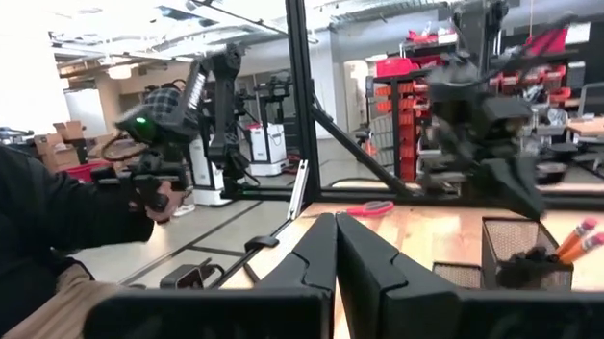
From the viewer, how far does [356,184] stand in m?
0.827

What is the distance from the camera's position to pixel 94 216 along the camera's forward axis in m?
0.476

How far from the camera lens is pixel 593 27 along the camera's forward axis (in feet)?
10.886

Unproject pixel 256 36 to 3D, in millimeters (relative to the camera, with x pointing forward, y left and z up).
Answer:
(4784, 705, 2055)

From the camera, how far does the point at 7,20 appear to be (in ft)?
11.919

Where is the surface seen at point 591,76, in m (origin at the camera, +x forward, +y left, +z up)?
(3.369, -3.188, 1.030)

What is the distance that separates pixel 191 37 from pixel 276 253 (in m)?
5.041

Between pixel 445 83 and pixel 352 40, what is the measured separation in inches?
186.76

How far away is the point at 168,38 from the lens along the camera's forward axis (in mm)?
4742

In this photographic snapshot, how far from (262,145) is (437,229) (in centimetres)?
389.1

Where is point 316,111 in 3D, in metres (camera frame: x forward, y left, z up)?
(0.717, -0.035, 0.134)

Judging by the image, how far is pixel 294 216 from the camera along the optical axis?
0.684 meters

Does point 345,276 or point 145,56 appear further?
point 145,56

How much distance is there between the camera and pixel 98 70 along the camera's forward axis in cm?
463.3

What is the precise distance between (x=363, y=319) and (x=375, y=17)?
521.9 centimetres

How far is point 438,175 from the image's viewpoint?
38.0 cm

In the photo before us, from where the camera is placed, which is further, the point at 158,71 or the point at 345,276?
the point at 158,71

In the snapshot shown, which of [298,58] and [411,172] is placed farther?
[411,172]

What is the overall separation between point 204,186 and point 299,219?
310.6 cm

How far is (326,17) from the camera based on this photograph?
183.98 inches

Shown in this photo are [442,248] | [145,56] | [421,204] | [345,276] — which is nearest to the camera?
[345,276]

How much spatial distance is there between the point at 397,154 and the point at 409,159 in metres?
0.103

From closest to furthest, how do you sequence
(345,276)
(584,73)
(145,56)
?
(345,276), (584,73), (145,56)
